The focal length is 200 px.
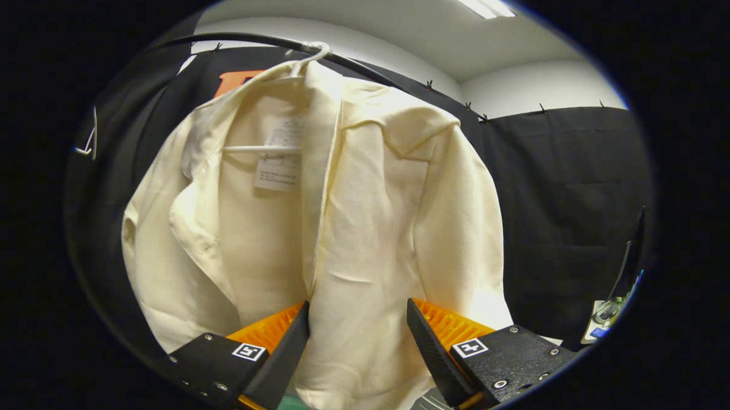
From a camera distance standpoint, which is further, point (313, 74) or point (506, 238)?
point (506, 238)

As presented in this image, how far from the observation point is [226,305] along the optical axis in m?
0.135

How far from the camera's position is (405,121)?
14.2 cm

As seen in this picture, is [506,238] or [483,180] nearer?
[483,180]

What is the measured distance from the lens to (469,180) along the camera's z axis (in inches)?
5.00

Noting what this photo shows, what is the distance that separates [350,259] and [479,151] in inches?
58.26

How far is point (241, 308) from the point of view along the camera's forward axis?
0.139m

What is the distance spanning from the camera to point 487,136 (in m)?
1.268

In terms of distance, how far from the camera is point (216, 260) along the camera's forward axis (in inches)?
4.66

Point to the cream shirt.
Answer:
(354, 230)

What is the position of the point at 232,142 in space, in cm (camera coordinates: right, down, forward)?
(-14.1, -7.8, 16.8)

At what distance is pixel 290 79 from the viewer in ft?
0.568

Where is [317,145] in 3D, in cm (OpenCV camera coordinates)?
(-3.2, -4.7, 12.7)

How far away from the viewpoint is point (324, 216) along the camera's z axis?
0.395 ft

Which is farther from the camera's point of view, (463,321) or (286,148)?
(286,148)

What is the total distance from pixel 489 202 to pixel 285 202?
0.582 ft

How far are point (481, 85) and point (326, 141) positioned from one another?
2998 millimetres

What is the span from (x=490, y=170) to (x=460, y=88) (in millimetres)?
1989
